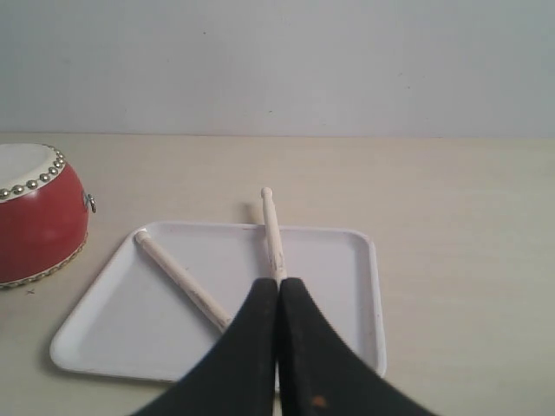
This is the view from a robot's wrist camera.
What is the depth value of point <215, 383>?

about 6.8cm

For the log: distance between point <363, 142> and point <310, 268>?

about 29.5cm

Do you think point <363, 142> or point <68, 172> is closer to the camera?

point <68, 172>

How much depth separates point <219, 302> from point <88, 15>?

about 22.7cm

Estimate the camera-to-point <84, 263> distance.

about 43.6cm

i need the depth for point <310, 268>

about 41.1cm

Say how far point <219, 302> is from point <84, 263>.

about 15.6cm

